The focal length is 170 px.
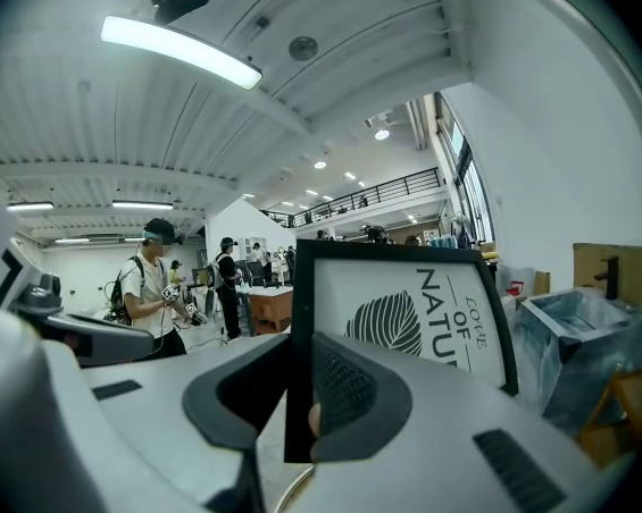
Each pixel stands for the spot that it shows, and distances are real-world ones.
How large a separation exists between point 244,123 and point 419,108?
487.2 centimetres

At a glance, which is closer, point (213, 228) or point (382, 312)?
point (382, 312)

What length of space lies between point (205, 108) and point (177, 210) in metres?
3.520

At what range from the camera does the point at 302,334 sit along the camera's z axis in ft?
0.359

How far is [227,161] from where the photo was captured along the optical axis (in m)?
2.285

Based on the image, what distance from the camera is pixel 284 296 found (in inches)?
90.82

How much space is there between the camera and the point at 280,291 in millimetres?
2398

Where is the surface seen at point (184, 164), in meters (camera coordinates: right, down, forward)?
(-2.073, -1.427, 1.965)

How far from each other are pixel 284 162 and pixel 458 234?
4627 millimetres

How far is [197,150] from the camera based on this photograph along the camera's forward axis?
1792 millimetres

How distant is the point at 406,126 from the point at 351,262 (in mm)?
7281

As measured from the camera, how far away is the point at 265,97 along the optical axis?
126.0cm

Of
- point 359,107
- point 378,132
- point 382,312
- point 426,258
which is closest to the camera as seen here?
point 382,312

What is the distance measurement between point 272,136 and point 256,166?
706 mm

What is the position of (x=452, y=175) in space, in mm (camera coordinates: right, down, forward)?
(4170, -2481, 4401)

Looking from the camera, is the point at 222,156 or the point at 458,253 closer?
the point at 458,253

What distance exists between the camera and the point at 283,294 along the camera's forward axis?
229.0 cm

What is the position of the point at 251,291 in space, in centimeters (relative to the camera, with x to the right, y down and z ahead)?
(-111.3, 56.8, 261.3)

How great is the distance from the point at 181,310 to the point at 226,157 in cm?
228.4

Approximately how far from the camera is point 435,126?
4072 mm

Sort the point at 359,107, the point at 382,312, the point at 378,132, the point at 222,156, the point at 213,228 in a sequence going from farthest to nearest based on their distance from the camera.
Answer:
the point at 378,132, the point at 213,228, the point at 222,156, the point at 359,107, the point at 382,312

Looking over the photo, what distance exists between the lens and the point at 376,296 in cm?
12.3

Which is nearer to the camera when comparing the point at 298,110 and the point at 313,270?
the point at 313,270
